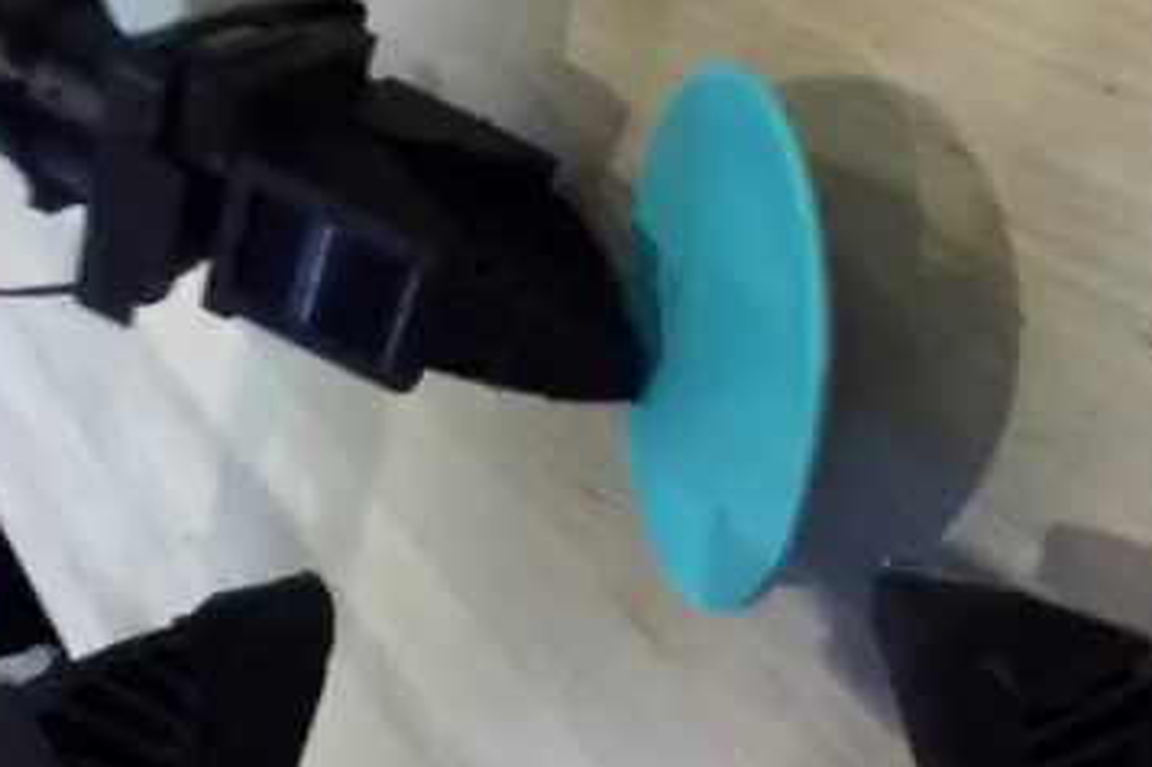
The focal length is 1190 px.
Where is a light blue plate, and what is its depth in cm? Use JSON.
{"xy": [726, 257], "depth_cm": 24.6}
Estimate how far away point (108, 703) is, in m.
0.15
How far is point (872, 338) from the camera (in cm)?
25.7
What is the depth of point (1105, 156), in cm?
21.7
